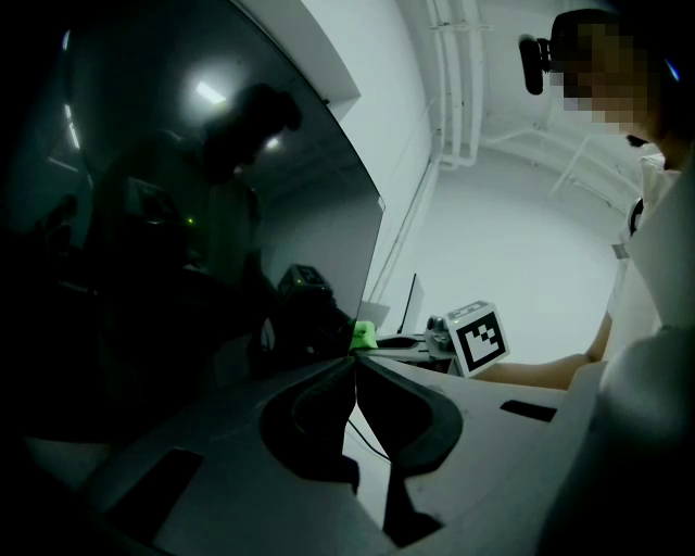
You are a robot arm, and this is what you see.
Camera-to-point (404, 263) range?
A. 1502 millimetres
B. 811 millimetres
A. 1502 millimetres
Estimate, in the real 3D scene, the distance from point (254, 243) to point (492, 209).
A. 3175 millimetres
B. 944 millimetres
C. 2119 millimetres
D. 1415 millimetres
C. 2119 millimetres
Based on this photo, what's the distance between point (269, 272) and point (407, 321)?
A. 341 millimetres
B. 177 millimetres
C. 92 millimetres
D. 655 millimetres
D. 655 millimetres
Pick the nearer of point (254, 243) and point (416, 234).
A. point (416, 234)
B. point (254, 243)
B. point (254, 243)
